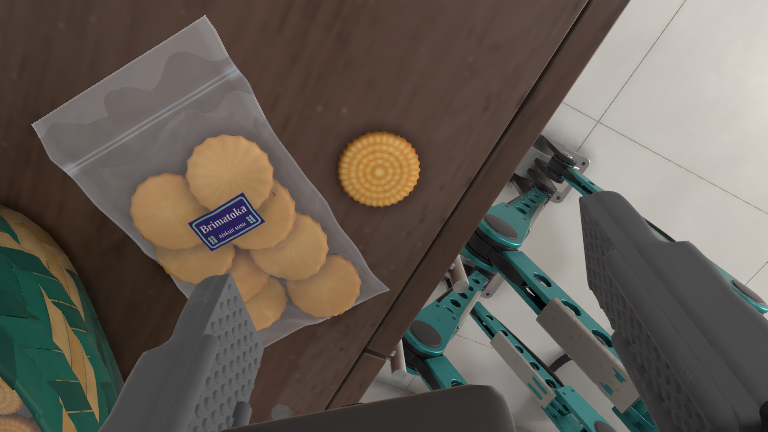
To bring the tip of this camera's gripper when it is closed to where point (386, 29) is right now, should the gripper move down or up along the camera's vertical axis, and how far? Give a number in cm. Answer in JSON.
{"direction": "up", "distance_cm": 10.6}

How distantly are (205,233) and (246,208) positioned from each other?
0.088 feet

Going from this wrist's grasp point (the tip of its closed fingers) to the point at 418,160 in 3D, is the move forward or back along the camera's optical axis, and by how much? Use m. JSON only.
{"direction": "forward", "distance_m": 0.145}

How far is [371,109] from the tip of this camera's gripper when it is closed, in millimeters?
148

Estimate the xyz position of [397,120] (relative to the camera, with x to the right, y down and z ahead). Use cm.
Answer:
(0.7, -4.9, 29.0)

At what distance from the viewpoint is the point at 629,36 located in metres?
1.062

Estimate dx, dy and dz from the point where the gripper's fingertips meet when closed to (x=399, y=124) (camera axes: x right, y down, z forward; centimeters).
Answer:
(0.1, -6.4, 13.4)

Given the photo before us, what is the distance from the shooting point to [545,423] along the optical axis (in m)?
1.572

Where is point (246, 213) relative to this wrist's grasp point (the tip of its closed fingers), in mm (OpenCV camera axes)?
(-79, -18, 137)

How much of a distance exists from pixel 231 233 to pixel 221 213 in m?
0.013

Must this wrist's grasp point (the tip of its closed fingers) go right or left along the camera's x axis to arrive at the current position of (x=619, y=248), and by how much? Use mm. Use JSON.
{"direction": "right", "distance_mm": 43}

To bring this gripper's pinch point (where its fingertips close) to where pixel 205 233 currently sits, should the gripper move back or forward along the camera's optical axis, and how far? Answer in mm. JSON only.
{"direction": "forward", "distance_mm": 142}

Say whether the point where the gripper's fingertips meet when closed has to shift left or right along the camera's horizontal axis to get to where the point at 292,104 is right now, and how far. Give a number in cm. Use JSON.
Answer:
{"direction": "left", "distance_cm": 5.3}

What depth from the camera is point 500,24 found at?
270 mm

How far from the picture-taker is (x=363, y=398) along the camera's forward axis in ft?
4.492

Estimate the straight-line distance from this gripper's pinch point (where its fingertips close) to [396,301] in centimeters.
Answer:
19.6

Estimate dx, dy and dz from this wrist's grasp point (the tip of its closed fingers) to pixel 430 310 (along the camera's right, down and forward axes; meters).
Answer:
(0.068, 0.135, 0.751)

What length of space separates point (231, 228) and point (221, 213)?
1.0 cm

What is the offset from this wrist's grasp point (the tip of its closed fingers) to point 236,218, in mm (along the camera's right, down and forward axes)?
(-85, -16, 138)

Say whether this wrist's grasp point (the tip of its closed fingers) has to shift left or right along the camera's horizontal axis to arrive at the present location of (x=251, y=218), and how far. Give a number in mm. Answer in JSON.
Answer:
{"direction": "left", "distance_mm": 77}
